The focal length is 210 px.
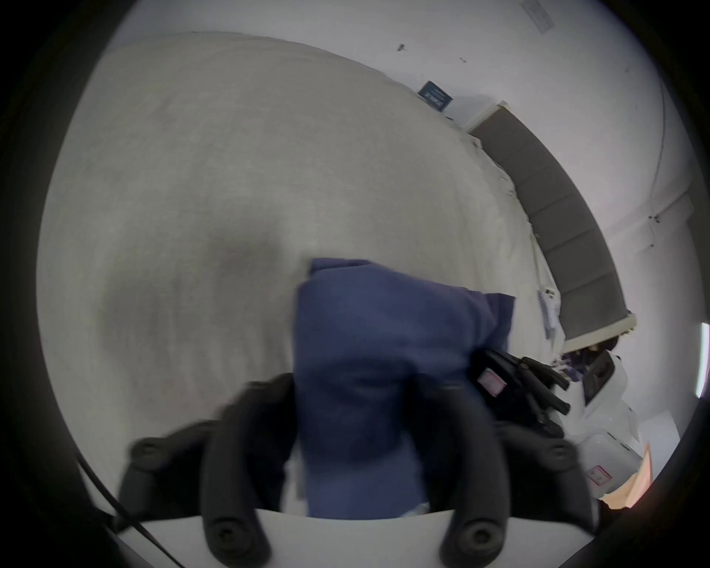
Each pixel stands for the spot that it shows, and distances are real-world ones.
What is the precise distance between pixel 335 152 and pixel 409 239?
11.7cm

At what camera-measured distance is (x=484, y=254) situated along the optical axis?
0.303 metres

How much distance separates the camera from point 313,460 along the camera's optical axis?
9.3cm

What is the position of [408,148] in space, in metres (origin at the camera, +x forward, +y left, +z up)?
(0.284, -0.084, 0.219)

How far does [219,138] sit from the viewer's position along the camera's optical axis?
12.2 cm

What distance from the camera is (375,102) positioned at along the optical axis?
313mm

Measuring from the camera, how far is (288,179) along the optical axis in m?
0.146

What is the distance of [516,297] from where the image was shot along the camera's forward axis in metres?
0.343

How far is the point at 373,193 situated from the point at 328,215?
0.066 meters

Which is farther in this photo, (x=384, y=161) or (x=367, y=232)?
(x=384, y=161)

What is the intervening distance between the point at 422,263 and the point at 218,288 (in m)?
0.174

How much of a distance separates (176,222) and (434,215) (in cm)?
26.5

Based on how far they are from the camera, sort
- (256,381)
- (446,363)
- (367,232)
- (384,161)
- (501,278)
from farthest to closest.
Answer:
(501,278) > (384,161) > (367,232) > (446,363) > (256,381)

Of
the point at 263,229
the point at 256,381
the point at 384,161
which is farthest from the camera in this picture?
the point at 384,161

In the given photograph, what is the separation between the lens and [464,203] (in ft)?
1.072

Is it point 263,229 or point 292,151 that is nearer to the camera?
point 263,229

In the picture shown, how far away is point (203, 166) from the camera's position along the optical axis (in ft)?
0.362

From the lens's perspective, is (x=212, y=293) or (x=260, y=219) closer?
(x=212, y=293)

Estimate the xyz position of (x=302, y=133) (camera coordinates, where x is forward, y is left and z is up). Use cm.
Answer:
(17.2, 5.4, 15.3)

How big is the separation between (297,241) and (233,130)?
12.9cm

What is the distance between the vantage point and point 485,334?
6.67 inches

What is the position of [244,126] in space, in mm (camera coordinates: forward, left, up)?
(138, 102, 146)

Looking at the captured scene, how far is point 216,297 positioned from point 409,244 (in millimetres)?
169
